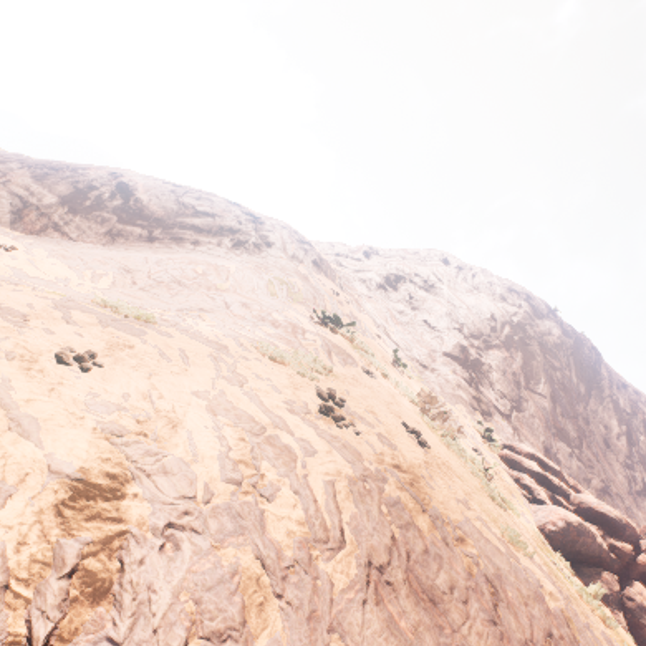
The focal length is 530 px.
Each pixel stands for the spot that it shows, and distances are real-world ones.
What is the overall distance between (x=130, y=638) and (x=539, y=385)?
3148 centimetres

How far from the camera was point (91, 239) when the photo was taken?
20909mm

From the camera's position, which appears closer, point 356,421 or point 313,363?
point 356,421

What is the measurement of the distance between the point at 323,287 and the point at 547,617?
615 inches

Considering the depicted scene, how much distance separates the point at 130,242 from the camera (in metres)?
20.1

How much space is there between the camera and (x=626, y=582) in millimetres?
13734

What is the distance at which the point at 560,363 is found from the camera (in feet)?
116

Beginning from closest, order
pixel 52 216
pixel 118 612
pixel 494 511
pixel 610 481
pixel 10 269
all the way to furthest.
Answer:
pixel 118 612 → pixel 494 511 → pixel 10 269 → pixel 52 216 → pixel 610 481

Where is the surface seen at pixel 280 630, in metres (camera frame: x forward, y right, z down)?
(3.99, -0.34, 2.46)

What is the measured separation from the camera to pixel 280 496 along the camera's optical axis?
17.4 ft

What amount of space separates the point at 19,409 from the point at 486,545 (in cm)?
631

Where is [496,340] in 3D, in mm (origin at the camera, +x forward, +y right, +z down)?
(31046, 10411, 1149)

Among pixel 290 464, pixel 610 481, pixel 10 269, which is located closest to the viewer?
pixel 290 464

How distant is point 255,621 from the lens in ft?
12.9

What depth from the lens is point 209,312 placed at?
42.1 ft

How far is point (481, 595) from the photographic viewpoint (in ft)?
20.3

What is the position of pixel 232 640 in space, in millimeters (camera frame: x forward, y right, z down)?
(3636, -651, 2302)

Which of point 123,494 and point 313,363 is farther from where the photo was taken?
point 313,363

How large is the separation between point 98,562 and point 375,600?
2835mm

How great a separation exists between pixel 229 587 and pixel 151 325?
5252 millimetres

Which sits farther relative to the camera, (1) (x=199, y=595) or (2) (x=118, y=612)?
(1) (x=199, y=595)

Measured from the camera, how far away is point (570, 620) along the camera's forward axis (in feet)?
23.5

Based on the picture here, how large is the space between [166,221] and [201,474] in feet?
61.1
